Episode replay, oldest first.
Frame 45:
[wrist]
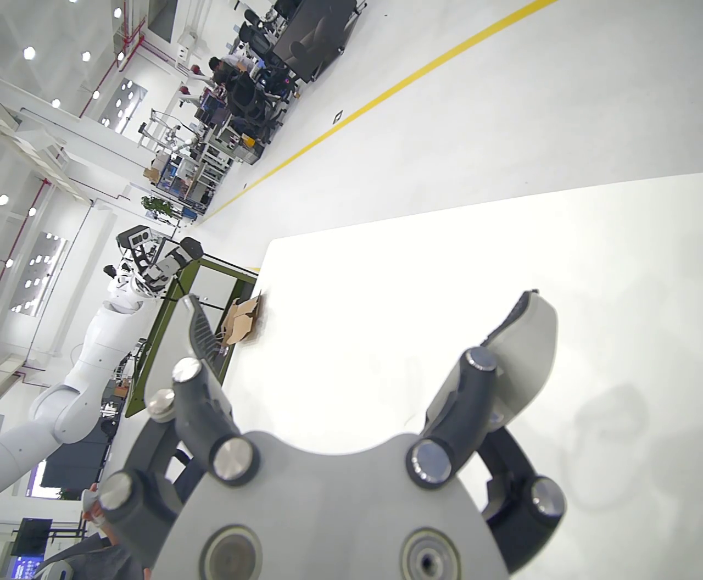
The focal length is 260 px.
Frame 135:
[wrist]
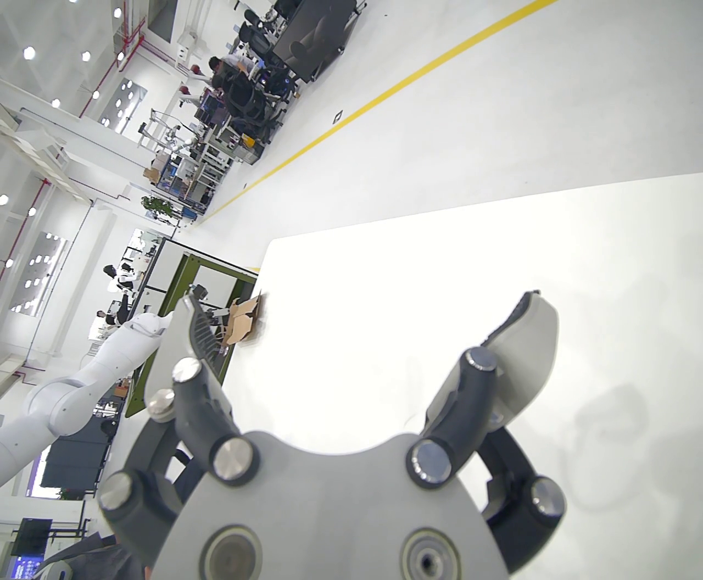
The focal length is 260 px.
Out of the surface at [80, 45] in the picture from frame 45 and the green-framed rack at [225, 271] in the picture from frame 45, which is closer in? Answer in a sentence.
The green-framed rack at [225, 271] in the picture from frame 45 is nearer the lens.

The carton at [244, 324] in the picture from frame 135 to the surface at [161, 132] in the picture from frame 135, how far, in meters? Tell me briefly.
Close to 6.15 m.

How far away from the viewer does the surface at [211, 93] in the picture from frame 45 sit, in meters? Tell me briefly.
Estimated at 3.34 m.

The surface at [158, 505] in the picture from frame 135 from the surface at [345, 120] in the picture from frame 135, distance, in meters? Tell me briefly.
About 2.52 m, straight-line.

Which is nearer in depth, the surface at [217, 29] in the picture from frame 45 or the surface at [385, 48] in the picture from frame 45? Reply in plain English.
The surface at [385, 48] in the picture from frame 45, by the look of it.

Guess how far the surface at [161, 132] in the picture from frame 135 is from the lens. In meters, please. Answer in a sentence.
The surface at [161, 132] in the picture from frame 135 sits about 4.93 m away.

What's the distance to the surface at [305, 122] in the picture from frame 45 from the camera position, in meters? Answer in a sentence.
I'd estimate 2.89 m.

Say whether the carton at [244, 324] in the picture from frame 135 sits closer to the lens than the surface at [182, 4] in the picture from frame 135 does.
yes

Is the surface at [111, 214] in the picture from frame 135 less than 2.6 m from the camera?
no

